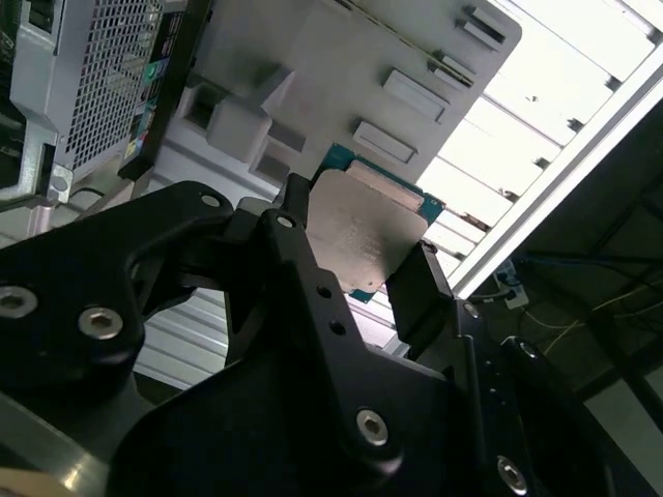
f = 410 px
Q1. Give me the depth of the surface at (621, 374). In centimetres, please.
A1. 130.1 cm

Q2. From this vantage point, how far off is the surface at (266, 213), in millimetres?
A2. 108 mm

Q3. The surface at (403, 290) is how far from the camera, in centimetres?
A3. 14.4 cm

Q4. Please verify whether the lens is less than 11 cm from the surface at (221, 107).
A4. no

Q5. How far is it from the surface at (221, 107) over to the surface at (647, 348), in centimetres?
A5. 185.3 cm

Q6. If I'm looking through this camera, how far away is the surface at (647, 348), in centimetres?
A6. 151.3 cm

